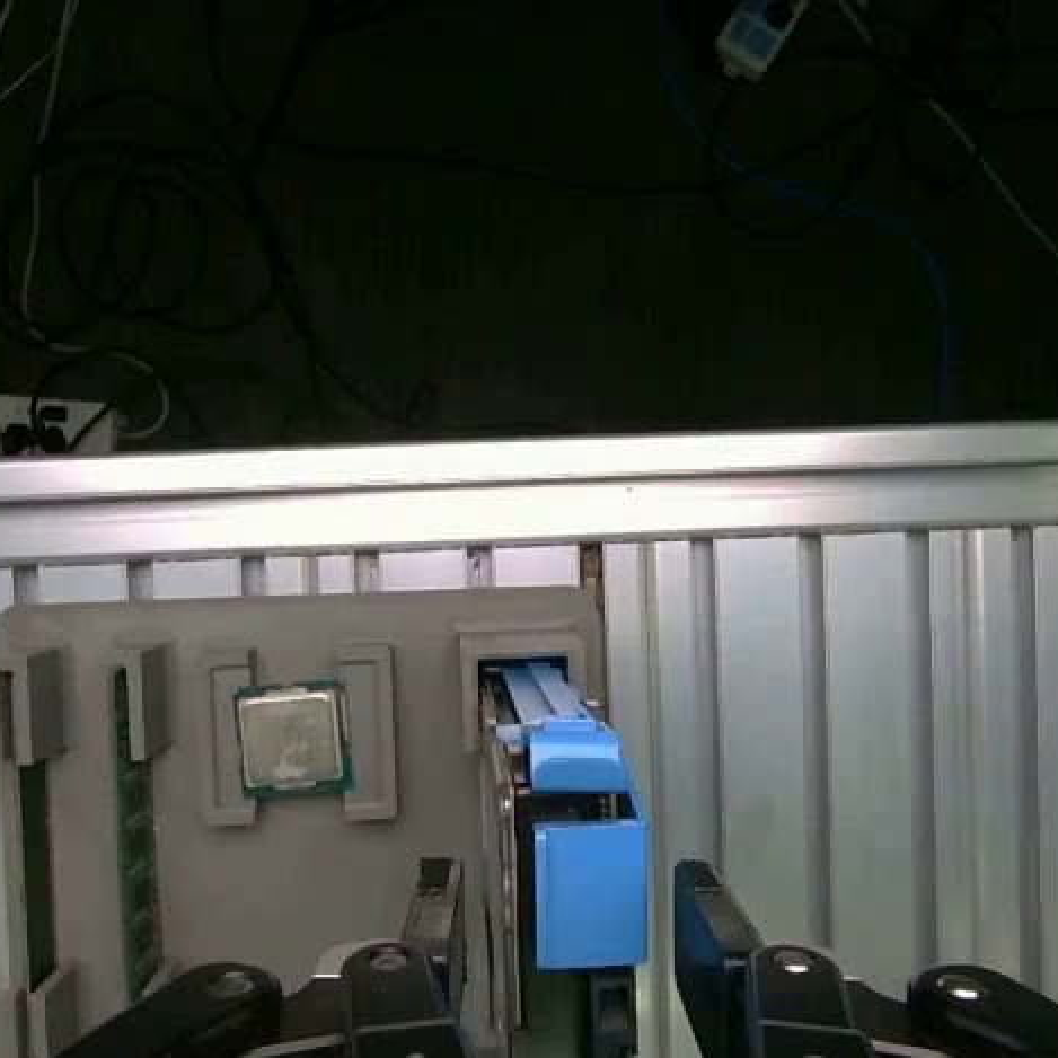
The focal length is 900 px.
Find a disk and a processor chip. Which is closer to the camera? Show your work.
Disk: pixel (585, 858), depth ≈ 16.0 cm
Processor chip: pixel (294, 736), depth ≈ 29.5 cm
Comparison: 16.0 < 29.5
Closer: disk
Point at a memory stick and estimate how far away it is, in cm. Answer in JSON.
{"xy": [134, 833], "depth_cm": 28.7}
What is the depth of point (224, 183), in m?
1.121
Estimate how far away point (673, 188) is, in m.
1.143
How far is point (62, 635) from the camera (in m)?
0.302
